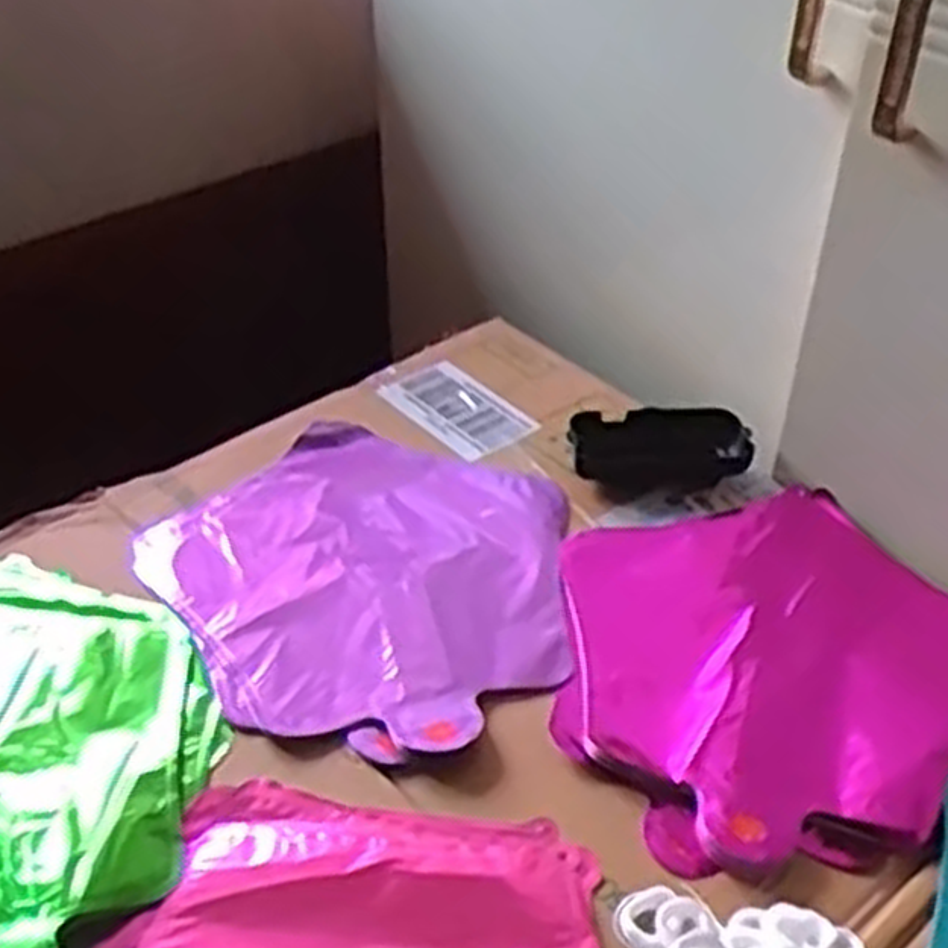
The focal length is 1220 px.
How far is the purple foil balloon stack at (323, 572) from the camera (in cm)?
66.6
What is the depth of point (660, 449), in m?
0.731
